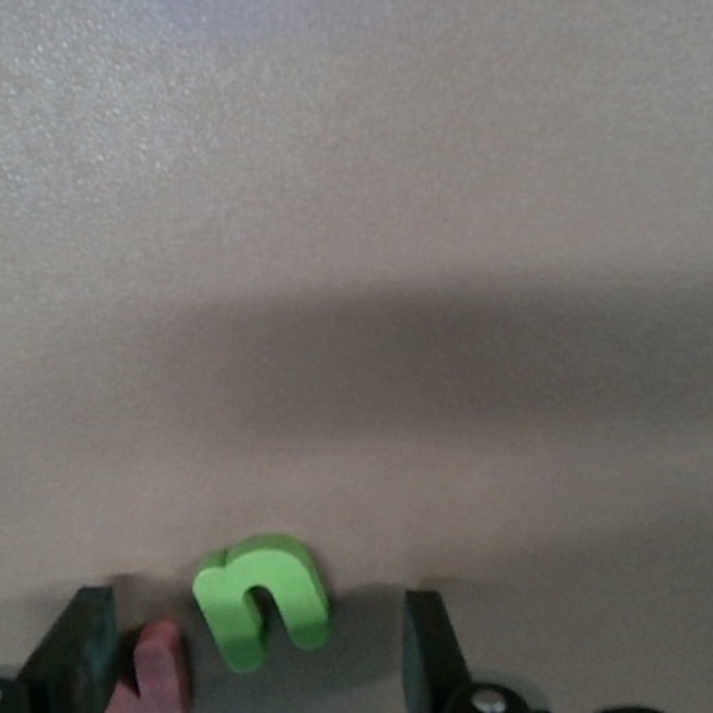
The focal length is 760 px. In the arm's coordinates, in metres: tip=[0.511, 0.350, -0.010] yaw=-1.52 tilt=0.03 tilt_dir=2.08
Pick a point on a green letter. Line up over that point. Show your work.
Green letter: at (264, 564)
Spot straight below the gripper: (263, 627)
Offset right in the picture ≈ 0.002 m
Offset up in the picture ≈ 0.018 m
Picture right, in the arm's axes = (cos(yaw), sin(yaw)) = (cos(-1.52), sin(-1.52)) = (0.051, -0.999)
Picture up, in the arm's axes = (-sin(yaw), cos(yaw)) = (0.999, 0.051)
Move = offset right · picture right + offset up · picture up = 0.002 · (0.051, -0.999) + 0.018 · (0.999, 0.051) = (0.018, -0.001) m
New position = tip + move = (0.511, 0.350) + (0.018, -0.001) = (0.529, 0.349) m
Distance to move = √(0.018² + (-0.001)²) = 0.018 m
Lined up before the move (within 0.02 m)? 0.018 < 0.02, so yes
